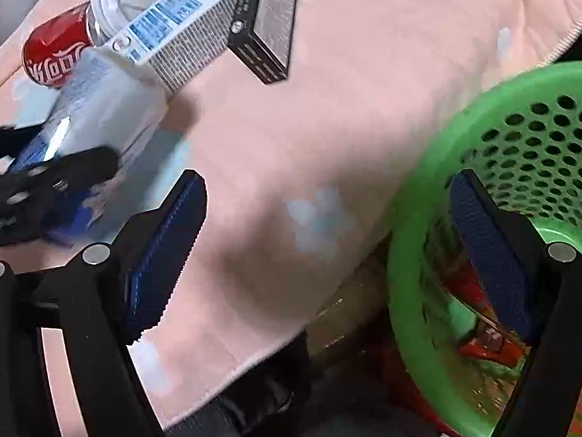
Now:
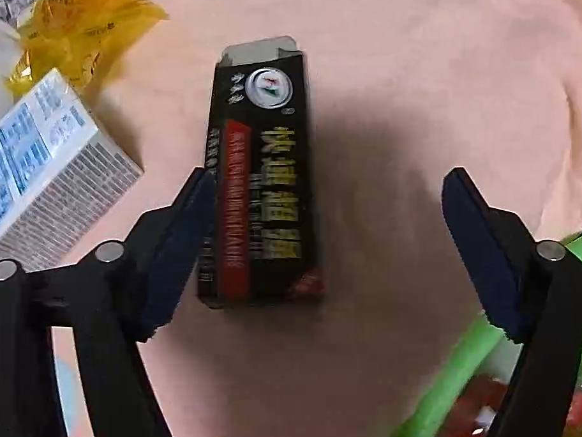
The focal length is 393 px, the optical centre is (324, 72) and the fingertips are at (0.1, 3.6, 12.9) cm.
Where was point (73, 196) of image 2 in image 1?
[211, 29]
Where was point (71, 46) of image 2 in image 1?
out of view
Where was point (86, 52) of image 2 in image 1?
out of view
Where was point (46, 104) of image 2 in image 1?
out of view
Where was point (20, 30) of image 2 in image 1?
out of view
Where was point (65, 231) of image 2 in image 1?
[200, 55]
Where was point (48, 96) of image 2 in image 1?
out of view
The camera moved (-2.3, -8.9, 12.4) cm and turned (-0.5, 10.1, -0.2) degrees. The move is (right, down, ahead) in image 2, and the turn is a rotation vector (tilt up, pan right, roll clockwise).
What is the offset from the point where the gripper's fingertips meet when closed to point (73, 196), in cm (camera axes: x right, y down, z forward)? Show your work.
In image 1: (211, 29)
Lens distortion: too large to triangulate
Depth by eye ≈ 14.0 cm
Right of the camera ≈ -11.0 cm
Down from the camera ≈ 5.4 cm
Offset = (right, down, depth) − fingertips = (-11.0, 5.4, 14.0) − (0.1, 3.6, 12.9) = (-11.1, 1.8, 1.1) cm
Between the fingers? no
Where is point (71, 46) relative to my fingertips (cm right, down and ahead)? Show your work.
In image 1: out of view, so can't triangulate
Depth by eye ≈ 18.0 cm
Right of the camera ≈ -13.6 cm
Down from the camera ≈ -1.4 cm
Offset = (right, down, depth) − fingertips = (-13.6, -1.4, 18.0) − (0.1, 3.6, 12.9) = (-13.7, -5.0, 5.1) cm
Between the fingers? no
